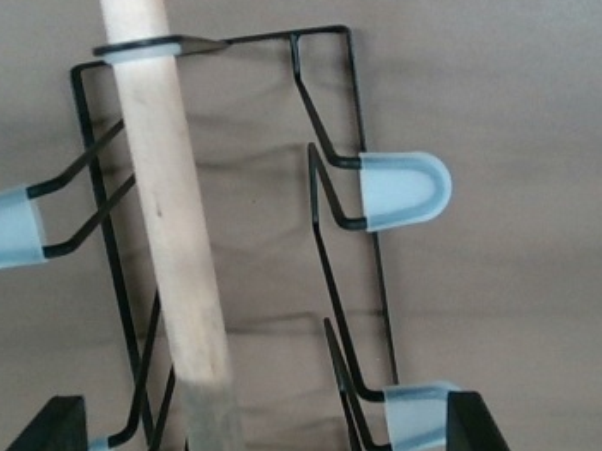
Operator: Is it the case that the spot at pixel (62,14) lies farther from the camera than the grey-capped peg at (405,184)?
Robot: yes
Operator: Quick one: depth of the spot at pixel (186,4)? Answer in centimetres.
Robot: About 30.3 cm.
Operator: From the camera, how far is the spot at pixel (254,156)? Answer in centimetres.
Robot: Approximately 32.3 cm.
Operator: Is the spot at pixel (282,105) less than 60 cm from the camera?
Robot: yes
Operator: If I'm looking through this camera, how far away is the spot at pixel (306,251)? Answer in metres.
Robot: That's 0.336 m.
